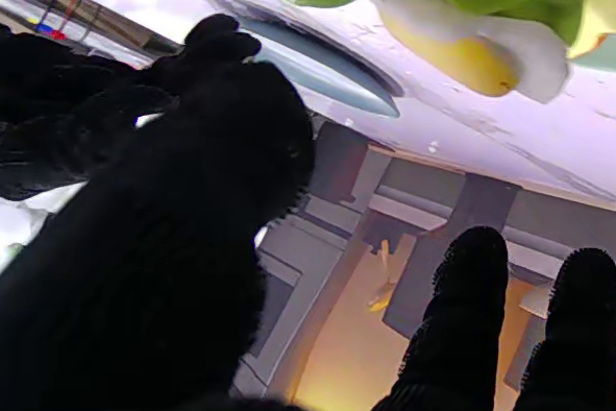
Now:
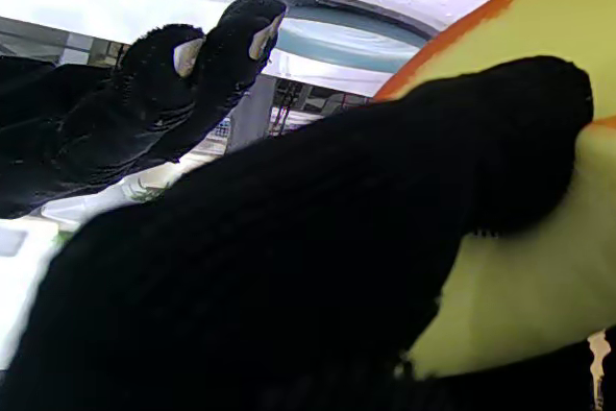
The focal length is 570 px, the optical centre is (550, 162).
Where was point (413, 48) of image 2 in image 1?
[367, 90]
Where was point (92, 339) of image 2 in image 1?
on the gripper
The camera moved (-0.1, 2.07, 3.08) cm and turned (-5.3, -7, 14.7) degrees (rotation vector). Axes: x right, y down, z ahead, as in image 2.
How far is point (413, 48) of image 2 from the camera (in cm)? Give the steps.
In image 1: (367, 90)
Lens distortion: small
Corrected for the turn = (367, 90) rotated by (5.3, 7, -14.7) degrees = (420, 79)
Shift in y = 79 - 48 = 31 px
Pixels from centre = 79 - 162 = -83 px
Depth = (focal length × move down - pixels from centre × move ahead) / shift = (570 × 2.07 - (-83) × 3.08) / 31 = (1179.9 - (-255.64)) / 31 = 1435.54 / 31 = 46.3 cm
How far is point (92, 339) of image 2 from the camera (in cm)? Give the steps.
In image 1: it moves with the camera, so can't triangulate
Depth by eye ≈ 4.7 cm
